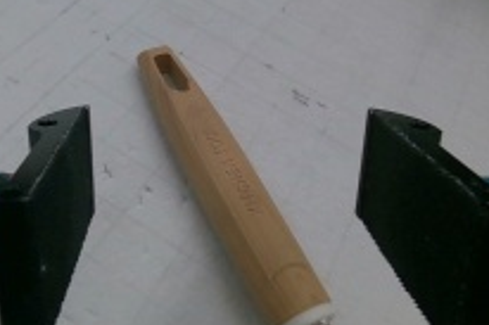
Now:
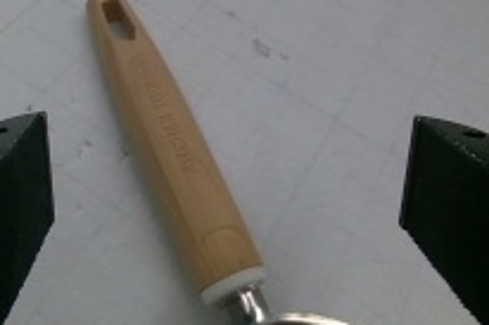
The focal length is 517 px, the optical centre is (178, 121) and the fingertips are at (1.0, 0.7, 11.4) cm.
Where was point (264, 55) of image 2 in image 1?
[303, 104]
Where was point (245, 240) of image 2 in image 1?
[313, 277]
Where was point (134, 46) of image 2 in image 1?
[188, 96]
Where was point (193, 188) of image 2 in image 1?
[260, 228]
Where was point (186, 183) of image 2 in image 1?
[253, 224]
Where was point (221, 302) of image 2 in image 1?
out of view
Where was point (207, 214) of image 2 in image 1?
[276, 253]
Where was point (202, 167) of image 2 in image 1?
[266, 208]
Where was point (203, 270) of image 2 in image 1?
[276, 307]
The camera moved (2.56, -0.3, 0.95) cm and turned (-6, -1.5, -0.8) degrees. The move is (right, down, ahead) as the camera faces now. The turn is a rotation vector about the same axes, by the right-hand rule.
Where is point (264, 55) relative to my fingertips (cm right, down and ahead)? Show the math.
In image 1: (303, 104)
Lens distortion: small
Corrected for the turn = (303, 104) rotated by (6, 1.5, 0.8) degrees = (319, 51)
Parallax in x = 319 - 264 = 55 px
Pixels from centre = 319 - 178 = 141 px
Depth = (focal length * move right - pixels from centre * move ahead) / parallax = (517 * 2.56 - 141 * 0.95) / 55 = (1323.52 - 133.95) / 55 = 1189.57 / 55 = 21.6 cm
Right of the camera = (x - centre x) * depth / focal length = (264 - 178) * 21.6 / 517 = 3.6 cm
Down from the camera = (y - centre y) * depth / focal length = (55 - 121) * 21.6 / 517 = -2.8 cm
Offset = (right, down, depth) - fingertips = (3.6, -2.8, 21.6) - (1.0, 0.7, 11.4) = (2.6, -3.5, 10.2) cm
Between the fingers? no
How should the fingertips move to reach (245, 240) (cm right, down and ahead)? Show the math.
In image 1: (313, 277)
Lens distortion: small
Corrected for the turn = (313, 277) rotated by (6, 1.5, 0.8) degrees = (322, 222)
Parallax in x = 322 - 245 = 77 px
Pixels from centre = 322 - 178 = 144 px
Depth = (focal length * move right - pixels from centre * move ahead) / parallax = (517 * 2.56 - 144 * 0.95) / 77 = (1323.52 - 136.8) / 77 = 1186.72 / 77 = 15.4 cm
Right of the camera = (x - centre x) * depth / focal length = (245 - 178) * 15.4 / 517 = 2.0 cm
Down from the camera = (y - centre y) * depth / focal length = (240 - 121) * 15.4 / 517 = 3.5 cm
Offset = (right, down, depth) - fingertips = (2.0, 3.5, 15.4) - (1.0, 0.7, 11.4) = (1.0, 2.8, 4.0) cm
Between the fingers? no
